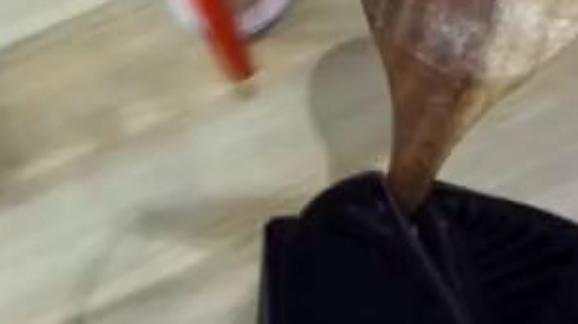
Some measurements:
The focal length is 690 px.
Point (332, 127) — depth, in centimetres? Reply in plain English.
Point (332, 127) sits 44.1 centimetres from the camera.

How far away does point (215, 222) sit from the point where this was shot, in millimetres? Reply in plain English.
Point (215, 222) appears at a camera distance of 429 millimetres.

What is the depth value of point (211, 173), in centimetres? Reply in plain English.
Seen from the camera, point (211, 173) lies at a depth of 43.5 centimetres.

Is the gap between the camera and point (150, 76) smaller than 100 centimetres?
yes

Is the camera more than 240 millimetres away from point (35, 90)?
yes

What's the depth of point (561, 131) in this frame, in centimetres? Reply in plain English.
The distance between the lens and point (561, 131) is 43.9 centimetres.

